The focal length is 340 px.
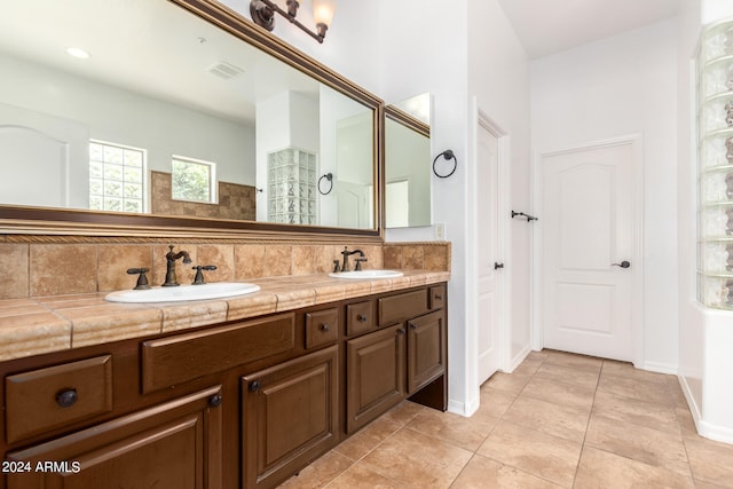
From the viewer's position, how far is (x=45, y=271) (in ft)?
3.72

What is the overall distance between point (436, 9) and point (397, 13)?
37 cm

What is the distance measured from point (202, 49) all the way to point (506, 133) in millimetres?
2432

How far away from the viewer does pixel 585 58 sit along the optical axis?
3.38 m

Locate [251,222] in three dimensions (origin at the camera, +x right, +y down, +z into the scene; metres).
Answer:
(-0.58, -0.11, 1.73)

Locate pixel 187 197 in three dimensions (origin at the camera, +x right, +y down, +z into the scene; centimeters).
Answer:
(-78, -20, 149)

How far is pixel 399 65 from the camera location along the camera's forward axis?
257 centimetres

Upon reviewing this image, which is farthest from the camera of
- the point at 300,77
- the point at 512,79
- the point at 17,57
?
the point at 512,79

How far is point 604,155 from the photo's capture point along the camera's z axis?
10.9 ft

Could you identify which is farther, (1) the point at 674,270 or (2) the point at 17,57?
(1) the point at 674,270

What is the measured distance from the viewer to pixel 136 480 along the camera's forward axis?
838 mm

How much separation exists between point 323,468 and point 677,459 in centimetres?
178

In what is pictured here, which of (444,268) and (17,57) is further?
(444,268)

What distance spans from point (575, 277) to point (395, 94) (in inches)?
99.8

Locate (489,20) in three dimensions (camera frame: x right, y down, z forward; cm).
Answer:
(93, -169, 258)

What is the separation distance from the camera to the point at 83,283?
47.2 inches

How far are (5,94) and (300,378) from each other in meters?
1.33

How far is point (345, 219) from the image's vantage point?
2.34 meters

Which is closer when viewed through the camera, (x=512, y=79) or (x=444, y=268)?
(x=444, y=268)

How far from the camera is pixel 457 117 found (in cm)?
225

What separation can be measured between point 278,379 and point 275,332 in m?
0.17

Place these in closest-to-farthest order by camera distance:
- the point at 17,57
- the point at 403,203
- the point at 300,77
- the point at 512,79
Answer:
1. the point at 17,57
2. the point at 300,77
3. the point at 403,203
4. the point at 512,79

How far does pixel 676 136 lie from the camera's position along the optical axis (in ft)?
9.63
